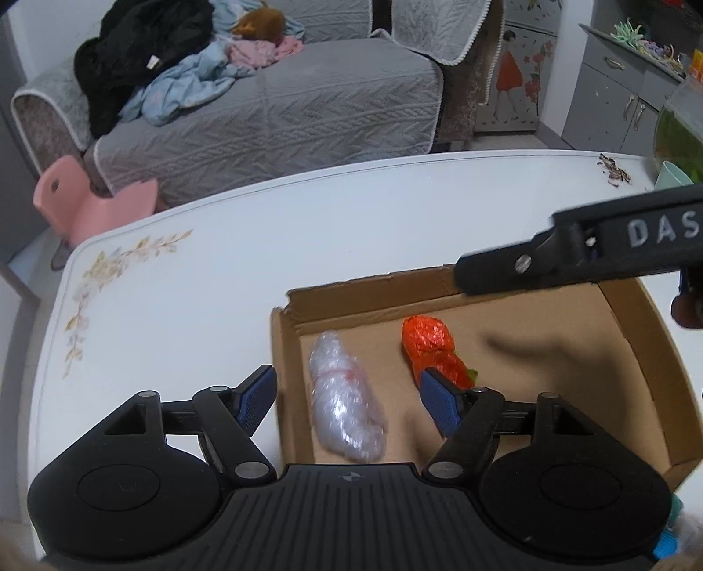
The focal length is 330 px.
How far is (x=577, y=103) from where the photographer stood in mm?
1018

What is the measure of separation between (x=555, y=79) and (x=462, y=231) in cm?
145.5

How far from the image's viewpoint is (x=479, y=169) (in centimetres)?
39.2

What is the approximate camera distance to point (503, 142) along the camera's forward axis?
50.62 inches

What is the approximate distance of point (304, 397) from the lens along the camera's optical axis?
8.27 inches

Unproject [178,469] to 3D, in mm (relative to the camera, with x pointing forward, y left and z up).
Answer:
(54, 36, -37)

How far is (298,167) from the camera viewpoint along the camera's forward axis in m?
0.982

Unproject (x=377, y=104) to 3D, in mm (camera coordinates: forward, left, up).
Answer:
(891, -79, 579)

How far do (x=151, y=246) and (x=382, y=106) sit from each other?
2.757 ft

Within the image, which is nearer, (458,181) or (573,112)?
(458,181)

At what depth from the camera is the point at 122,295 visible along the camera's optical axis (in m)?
0.296

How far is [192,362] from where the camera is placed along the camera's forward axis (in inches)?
9.85

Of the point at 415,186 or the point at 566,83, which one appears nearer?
the point at 415,186

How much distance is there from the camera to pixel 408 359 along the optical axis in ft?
0.783

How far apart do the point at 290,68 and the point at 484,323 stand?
101.0 cm

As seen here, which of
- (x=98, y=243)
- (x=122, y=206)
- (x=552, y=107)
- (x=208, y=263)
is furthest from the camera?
(x=552, y=107)

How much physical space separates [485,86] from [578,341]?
1.090 metres

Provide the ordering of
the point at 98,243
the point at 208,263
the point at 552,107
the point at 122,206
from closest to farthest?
the point at 208,263
the point at 98,243
the point at 122,206
the point at 552,107

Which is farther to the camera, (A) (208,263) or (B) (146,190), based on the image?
(B) (146,190)

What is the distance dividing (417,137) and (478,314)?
952mm

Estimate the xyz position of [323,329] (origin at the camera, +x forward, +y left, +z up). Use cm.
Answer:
(25.3, 2.2, -2.9)

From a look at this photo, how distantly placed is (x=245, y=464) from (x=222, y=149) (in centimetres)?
99.2

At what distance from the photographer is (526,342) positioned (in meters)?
0.242
